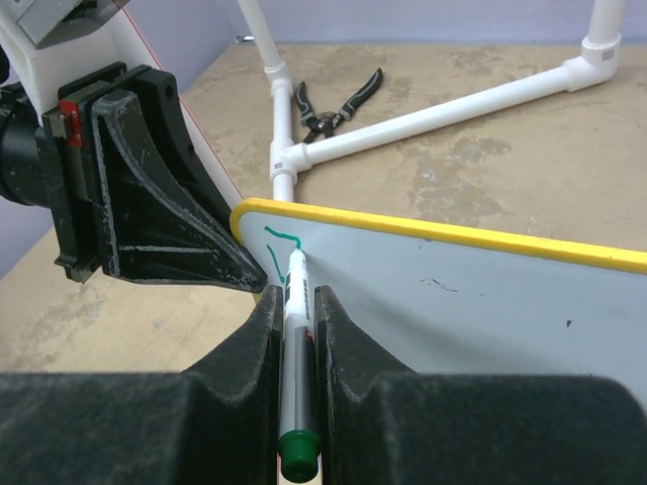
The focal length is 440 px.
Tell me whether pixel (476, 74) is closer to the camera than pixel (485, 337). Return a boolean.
False
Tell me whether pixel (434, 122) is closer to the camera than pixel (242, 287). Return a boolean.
False
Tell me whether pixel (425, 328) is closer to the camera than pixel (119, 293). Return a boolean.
True
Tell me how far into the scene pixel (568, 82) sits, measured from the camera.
18.8 inches
